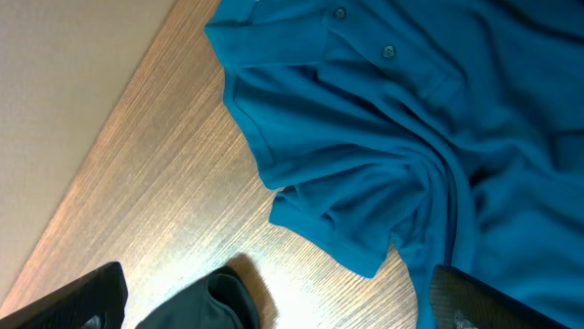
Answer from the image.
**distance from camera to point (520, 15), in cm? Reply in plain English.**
The depth of point (520, 15) is 25.9 cm.

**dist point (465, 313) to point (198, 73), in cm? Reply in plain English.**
Measured point to point, point (465, 313) and point (198, 73) are 36.5 cm apart.

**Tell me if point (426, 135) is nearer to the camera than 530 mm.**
yes

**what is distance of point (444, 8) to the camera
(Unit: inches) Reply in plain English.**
Point (444, 8) has a depth from the camera of 10.9 in.

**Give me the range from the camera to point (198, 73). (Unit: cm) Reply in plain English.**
Point (198, 73) lies at roughly 37.6 cm from the camera.

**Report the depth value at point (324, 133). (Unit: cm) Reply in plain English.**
The distance from the camera to point (324, 133) is 30.4 cm.

